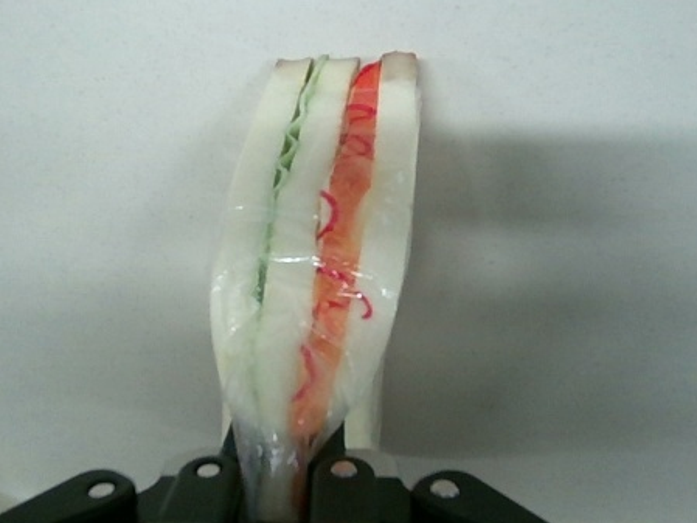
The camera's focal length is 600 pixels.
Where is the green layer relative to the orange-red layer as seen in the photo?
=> The green layer is to the left of the orange-red layer, with a white layer between them.
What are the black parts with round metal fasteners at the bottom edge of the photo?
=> Gripper fingers
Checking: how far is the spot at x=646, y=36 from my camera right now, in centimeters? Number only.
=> 19
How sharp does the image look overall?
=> Slightly soft and grainy
